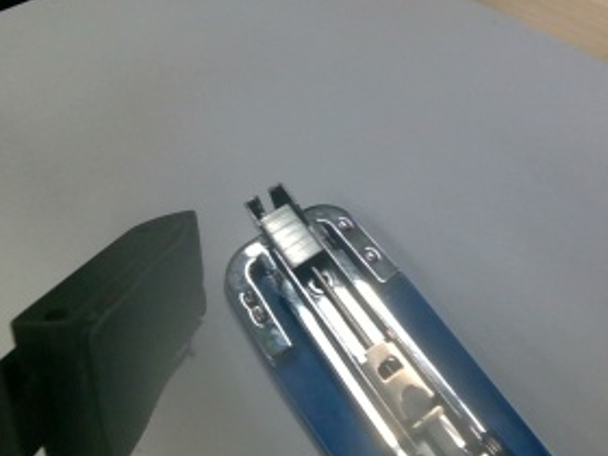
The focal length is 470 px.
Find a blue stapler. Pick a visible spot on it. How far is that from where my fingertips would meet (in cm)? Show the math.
Where the fingertips would meet: pixel (410, 226), depth ≈ 11.2 cm
Blue stapler: pixel (394, 398), depth ≈ 12.5 cm
Ahead = object depth - fingertip depth = 12.5 - 11.2 = 1.3 cm
Right of the fingertips ≈ -0.3 cm
Down from the fingertips ≈ 4.6 cm
Distance = sqrt(ahead^2 + right^2 + down^2) = sqrt(1.3^2 + (-0.3)^2 + 4.6^2) = 4.8 cm
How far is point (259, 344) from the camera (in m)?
0.155
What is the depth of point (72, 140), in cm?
25.4
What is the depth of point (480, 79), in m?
0.251
